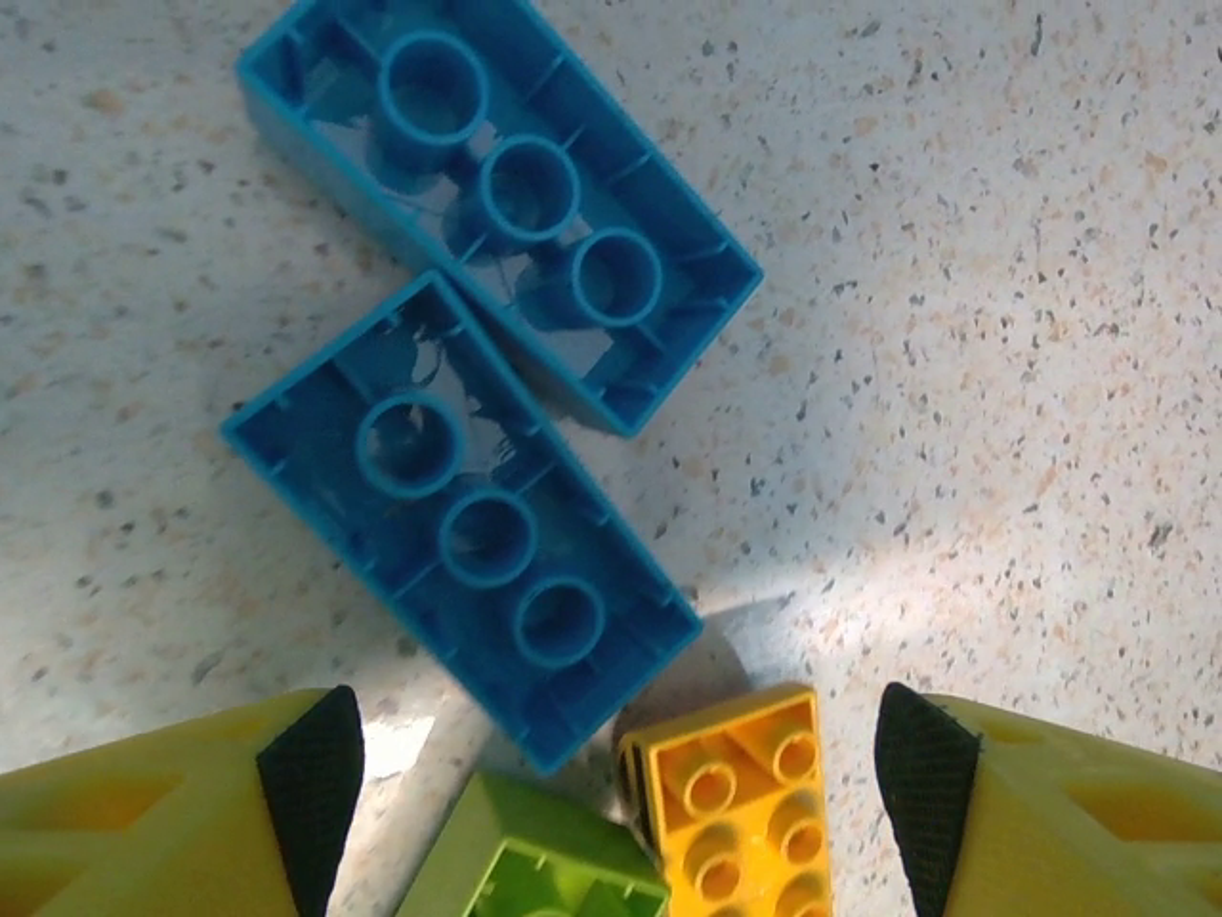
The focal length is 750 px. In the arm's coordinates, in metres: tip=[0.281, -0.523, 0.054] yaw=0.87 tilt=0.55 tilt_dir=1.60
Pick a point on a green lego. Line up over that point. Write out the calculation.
Green lego: at (520, 851)
Going straight down, the gripper lands at: (579, 686)
Error right in the picture: about -0.010 m
Error up in the picture: about -0.023 m
Picture right, in the arm's axes = (cos(yaw), sin(yaw)) = (cos(0.87), sin(0.87)) = (0.645, 0.764)
Picture up, in the arm's axes = (-sin(yaw), cos(yaw)) = (-0.764, 0.645)
Move = error right * picture right + error up * picture up = -0.010 * (0.645, 0.764) + (-0.023) * (-0.764, 0.645) = (0.011, -0.022) m
Target = tip + move = (0.281, -0.523) + (0.011, -0.022) = (0.292, -0.545) m
Length of the move = sqrt(0.011^2 + (-0.022)^2) = 0.025 m
Lined up before moving (within 0.02 m)? 0.025 >= 0.02, so no
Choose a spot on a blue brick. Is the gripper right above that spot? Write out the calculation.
Blue brick: at (451, 123)
Going straight down, the gripper lands at: (579, 686)
Error right in the picture: about -0.015 m
Error up in the picture: about 0.076 m
Picture right, in the arm's axes = (cos(yaw), sin(yaw)) = (cos(0.87), sin(0.87)) = (0.645, 0.764)
Picture up, in the arm's axes = (-sin(yaw), cos(yaw)) = (-0.764, 0.645)
Move = error right * picture right + error up * picture up = -0.015 * (0.645, 0.764) + 0.076 * (-0.764, 0.645) = (-0.068, 0.038) m
Target = tip + move = (0.281, -0.523) + (-0.068, 0.038) = (0.213, -0.485) m
Length of the move = sqrt((-0.068)^2 + 0.038^2) = 0.078 m
Lined up (within 0.02 m)? 0.078 >= 0.02, so no
